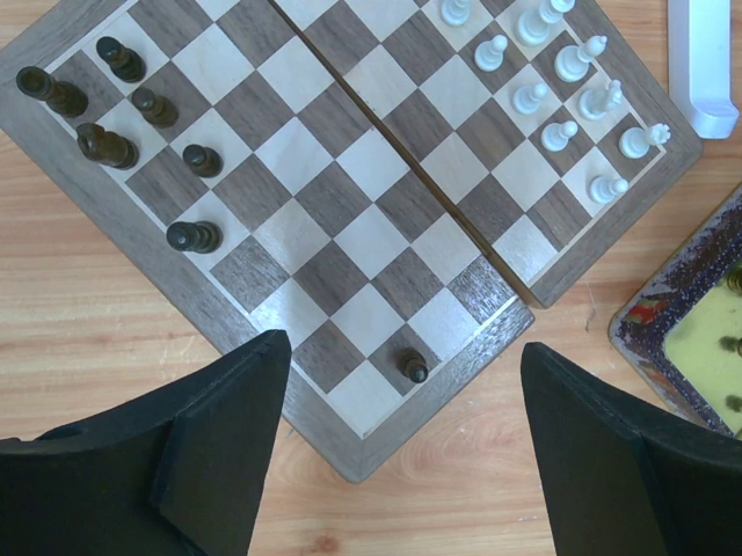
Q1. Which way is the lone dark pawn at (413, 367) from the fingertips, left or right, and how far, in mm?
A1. right: 4

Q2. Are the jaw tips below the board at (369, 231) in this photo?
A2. yes

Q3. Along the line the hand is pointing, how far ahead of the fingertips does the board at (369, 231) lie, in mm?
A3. 116

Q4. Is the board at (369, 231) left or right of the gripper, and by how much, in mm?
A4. left: 21

